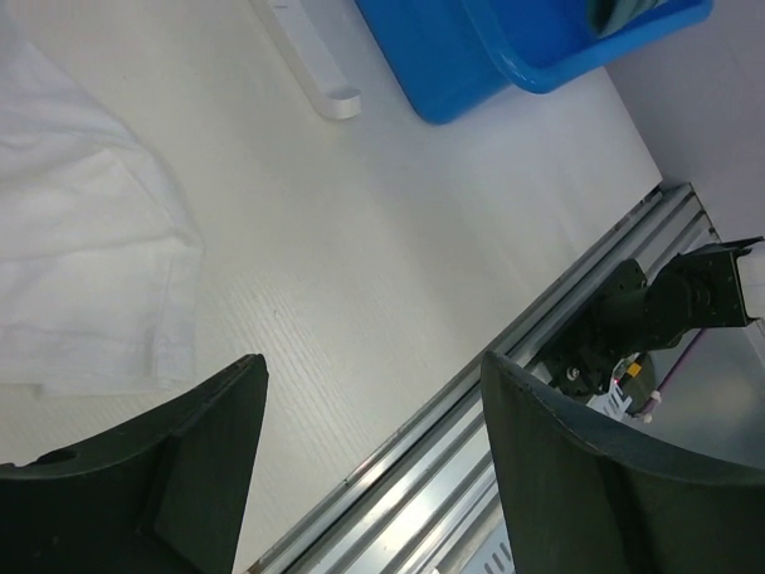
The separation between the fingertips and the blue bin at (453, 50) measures 31.3 cm.
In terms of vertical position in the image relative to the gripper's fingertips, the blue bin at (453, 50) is further up.
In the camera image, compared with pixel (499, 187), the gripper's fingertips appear lower.
